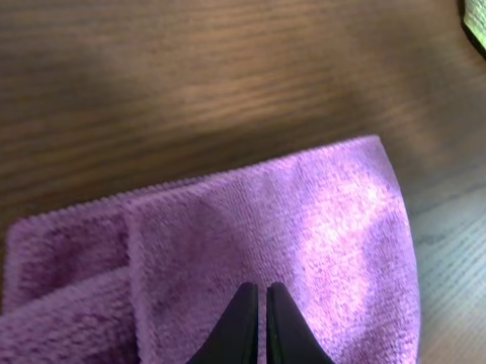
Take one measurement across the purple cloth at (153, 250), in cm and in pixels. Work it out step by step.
True span ≈ 13.9 cm
Edges: (8, 250), (412, 250)
Apparent span = 412 - 8 = 404 px
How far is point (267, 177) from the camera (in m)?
0.110
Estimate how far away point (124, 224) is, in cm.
10.8
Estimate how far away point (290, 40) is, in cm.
18.1
